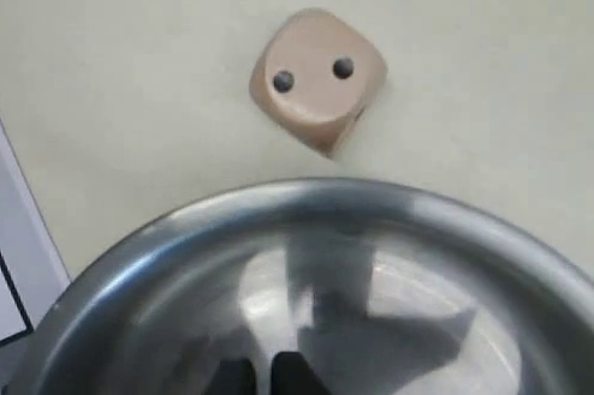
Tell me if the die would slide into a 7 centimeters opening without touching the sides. Yes
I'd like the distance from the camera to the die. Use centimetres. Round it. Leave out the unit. 15
